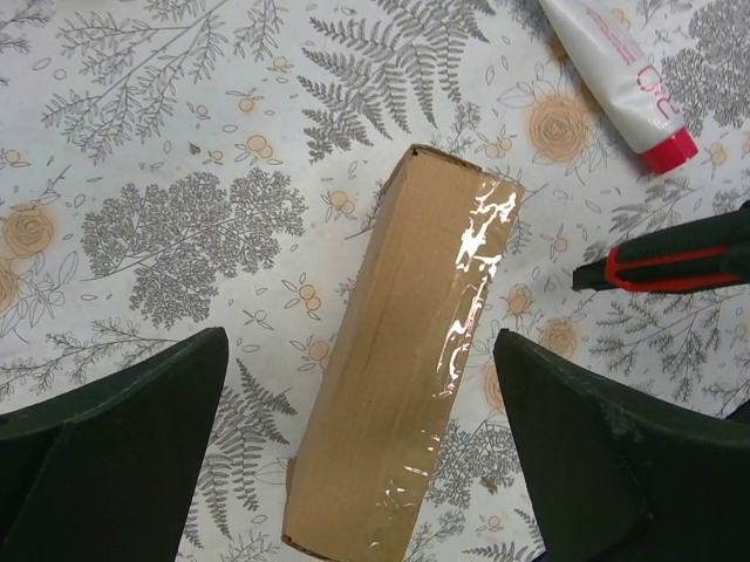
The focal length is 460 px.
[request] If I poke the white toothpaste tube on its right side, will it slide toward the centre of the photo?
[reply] Yes
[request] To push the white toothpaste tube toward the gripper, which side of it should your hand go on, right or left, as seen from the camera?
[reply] Right
